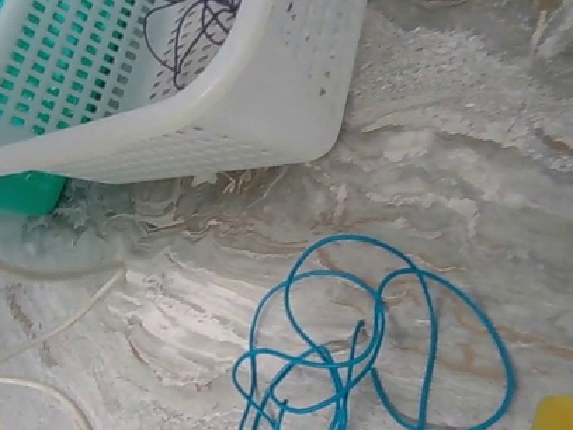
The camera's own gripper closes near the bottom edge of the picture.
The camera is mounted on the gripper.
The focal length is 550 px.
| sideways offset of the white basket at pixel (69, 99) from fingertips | left by 13cm |
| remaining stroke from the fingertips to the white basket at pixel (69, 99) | 31cm |
